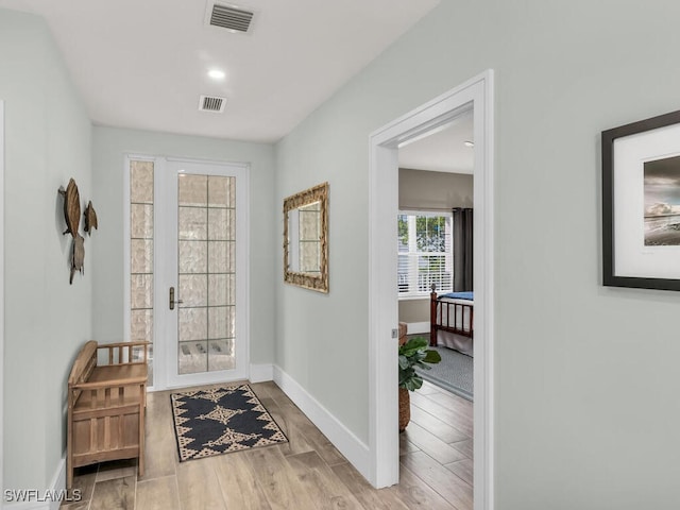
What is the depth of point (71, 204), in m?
2.715
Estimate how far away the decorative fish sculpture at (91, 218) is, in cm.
355.7
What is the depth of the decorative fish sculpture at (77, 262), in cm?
299.2
